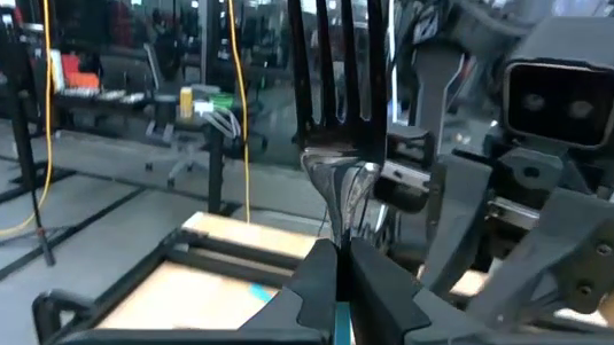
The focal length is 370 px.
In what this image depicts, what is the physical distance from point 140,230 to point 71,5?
248.6cm

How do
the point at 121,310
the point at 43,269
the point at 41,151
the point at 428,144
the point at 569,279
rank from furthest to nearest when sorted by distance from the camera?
the point at 41,151, the point at 43,269, the point at 121,310, the point at 428,144, the point at 569,279

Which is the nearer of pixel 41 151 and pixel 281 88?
pixel 41 151

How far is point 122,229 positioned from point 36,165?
0.964 meters

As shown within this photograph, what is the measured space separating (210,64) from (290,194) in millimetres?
1398

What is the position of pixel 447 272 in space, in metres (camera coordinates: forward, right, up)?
(0.159, 0.060, -0.043)

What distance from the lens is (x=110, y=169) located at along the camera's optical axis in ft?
9.916

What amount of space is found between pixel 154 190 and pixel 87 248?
0.810m

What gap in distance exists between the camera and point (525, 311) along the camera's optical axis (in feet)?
0.480

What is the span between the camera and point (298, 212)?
104.28 inches

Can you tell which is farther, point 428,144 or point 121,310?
point 121,310

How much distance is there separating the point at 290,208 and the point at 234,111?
878mm

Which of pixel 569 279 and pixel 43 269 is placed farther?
pixel 43 269

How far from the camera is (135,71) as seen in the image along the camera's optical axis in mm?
2054

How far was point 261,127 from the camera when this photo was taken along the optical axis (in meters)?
3.576

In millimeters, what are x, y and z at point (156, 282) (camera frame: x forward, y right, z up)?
(535, -221, -162)

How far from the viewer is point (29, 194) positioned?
98.32 inches

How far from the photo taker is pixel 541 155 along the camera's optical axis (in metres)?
0.175

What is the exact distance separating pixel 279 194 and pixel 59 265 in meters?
1.520

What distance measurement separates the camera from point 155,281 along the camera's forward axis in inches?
21.14

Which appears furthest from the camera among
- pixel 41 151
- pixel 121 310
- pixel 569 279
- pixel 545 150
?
pixel 41 151

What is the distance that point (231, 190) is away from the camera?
9.193 ft

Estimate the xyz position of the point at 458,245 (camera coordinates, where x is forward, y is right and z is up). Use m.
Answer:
(0.162, 0.067, -0.032)
